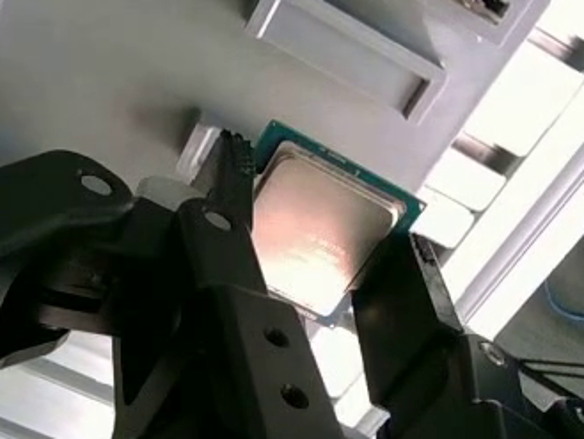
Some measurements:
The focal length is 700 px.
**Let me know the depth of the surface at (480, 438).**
9.5 centimetres

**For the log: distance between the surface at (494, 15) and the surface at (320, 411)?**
13.9 centimetres

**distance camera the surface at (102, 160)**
23.0 centimetres

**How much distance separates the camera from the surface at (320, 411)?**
8.0 centimetres

